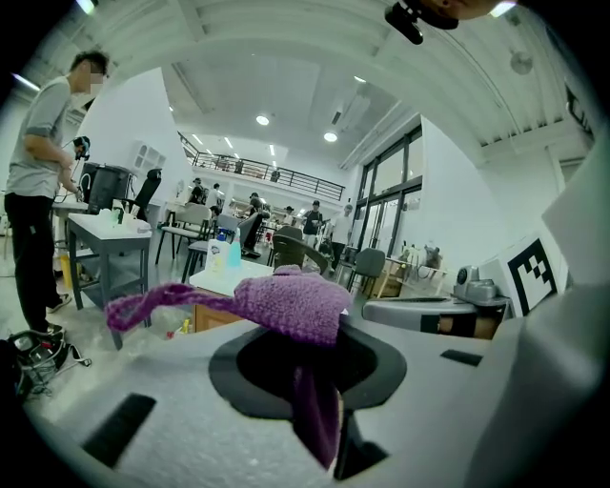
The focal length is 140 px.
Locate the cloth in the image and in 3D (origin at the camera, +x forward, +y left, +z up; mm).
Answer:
(291, 300), at (62, 6, -27)

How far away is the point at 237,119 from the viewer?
3903 millimetres

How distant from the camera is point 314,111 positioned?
144.78 inches

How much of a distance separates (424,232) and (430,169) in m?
1.292

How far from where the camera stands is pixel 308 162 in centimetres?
586.4

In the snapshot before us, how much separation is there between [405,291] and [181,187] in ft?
20.421

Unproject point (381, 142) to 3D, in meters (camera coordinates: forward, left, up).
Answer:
(3.751, -2.454, 3.169)

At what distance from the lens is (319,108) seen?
11.414ft

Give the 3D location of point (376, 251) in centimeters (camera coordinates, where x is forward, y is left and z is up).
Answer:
(195.4, -104.2, -14.4)

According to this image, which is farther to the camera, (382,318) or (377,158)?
(377,158)

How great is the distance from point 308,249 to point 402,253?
1675 mm

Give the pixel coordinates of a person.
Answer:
(38, 192)

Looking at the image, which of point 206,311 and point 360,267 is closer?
point 206,311

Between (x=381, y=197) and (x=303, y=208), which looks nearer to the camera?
(x=381, y=197)

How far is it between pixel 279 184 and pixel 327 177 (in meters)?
2.105

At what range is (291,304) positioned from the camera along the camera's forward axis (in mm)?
61

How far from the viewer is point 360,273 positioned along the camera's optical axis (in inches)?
80.49

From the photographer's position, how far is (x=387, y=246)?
345.8cm

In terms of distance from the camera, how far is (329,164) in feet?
19.620
